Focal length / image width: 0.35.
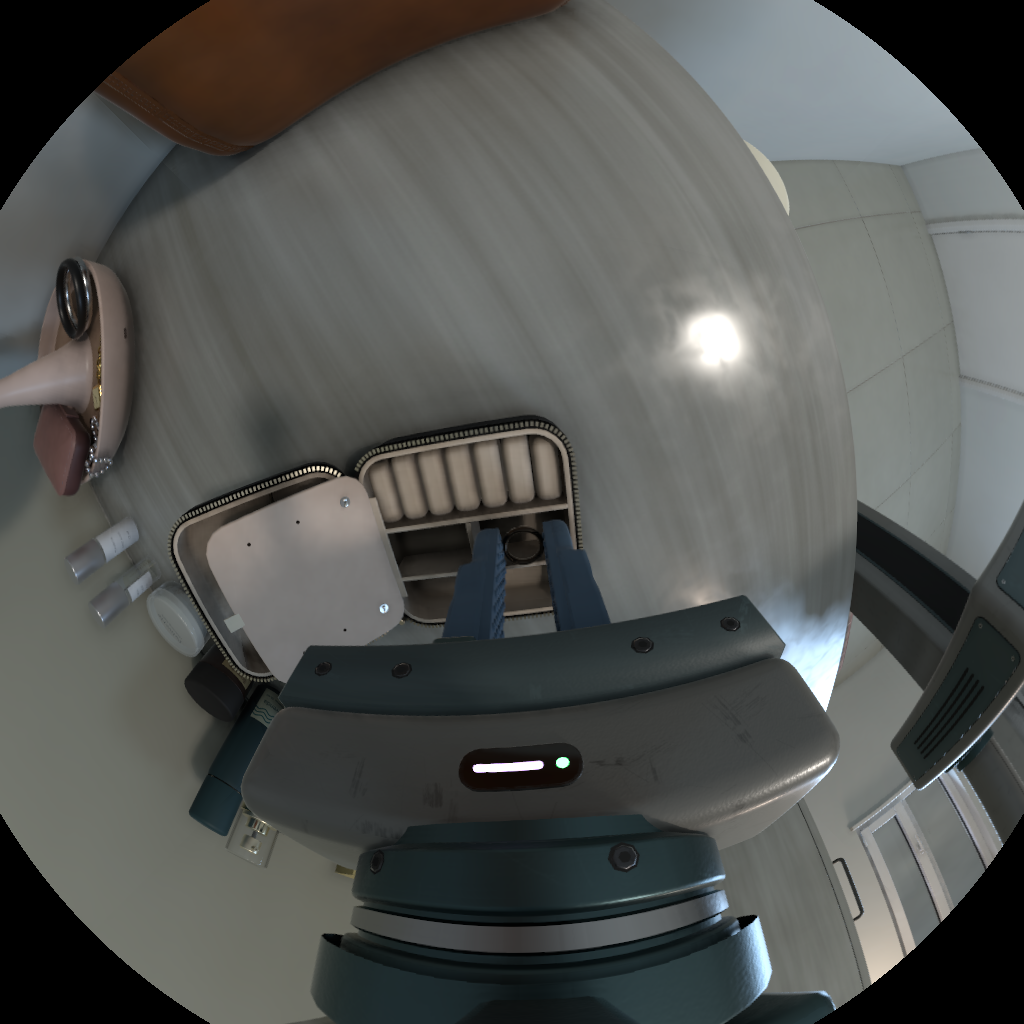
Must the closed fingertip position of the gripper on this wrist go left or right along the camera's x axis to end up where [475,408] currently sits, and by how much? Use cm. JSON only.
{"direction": "left", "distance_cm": 2.3}

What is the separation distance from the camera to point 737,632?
0.202 ft

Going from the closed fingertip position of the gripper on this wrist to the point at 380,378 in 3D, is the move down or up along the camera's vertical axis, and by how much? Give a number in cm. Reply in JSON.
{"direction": "up", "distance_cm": 8.1}

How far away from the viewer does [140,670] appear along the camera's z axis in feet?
0.57

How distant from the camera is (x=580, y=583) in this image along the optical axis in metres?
0.11

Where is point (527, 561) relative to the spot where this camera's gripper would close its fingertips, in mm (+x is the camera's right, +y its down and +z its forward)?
(2, 8, 0)

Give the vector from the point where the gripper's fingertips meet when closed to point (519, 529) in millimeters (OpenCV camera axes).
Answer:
(-2, -7, -7)

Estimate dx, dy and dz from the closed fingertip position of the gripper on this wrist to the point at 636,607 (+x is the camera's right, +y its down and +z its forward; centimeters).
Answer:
(7.5, 4.7, 5.2)

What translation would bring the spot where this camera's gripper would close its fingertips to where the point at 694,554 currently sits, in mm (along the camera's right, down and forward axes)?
(107, 12, 37)

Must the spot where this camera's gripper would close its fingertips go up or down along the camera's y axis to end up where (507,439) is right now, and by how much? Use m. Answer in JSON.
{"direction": "up", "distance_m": 0.046}

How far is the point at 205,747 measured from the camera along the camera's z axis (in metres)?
0.20

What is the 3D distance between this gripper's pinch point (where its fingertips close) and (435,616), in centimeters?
6.7

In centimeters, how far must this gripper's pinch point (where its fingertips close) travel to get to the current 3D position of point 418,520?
5.1

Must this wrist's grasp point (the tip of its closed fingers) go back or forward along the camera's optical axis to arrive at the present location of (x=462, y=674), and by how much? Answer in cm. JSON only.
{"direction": "back", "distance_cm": 9.7}

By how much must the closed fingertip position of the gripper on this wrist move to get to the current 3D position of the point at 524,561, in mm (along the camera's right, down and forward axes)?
(1, 8, 0)

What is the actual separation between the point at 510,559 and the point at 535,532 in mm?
17

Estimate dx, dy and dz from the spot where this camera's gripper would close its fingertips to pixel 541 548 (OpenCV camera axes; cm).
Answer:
(0.8, 0.2, -0.4)

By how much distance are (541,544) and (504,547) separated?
0.02m

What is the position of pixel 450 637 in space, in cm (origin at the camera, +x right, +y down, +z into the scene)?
(-1.6, 3.4, 9.1)

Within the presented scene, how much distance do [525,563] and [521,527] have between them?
0.02m
